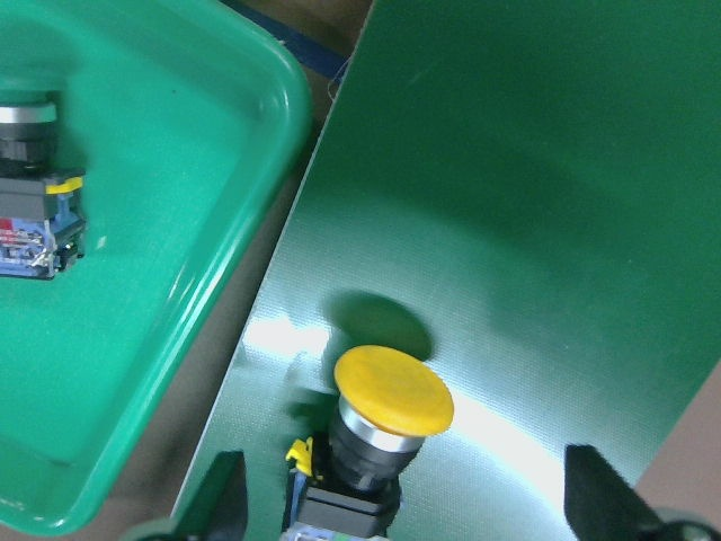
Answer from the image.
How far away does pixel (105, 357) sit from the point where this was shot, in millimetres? Approx. 248 mm
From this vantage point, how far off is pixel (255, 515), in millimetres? Approx. 192 mm
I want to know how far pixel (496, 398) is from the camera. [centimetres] Approx. 17.8 cm
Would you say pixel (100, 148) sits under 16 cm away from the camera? No
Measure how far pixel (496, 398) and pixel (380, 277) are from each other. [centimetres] Approx. 5.8 cm
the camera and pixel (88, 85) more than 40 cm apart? No
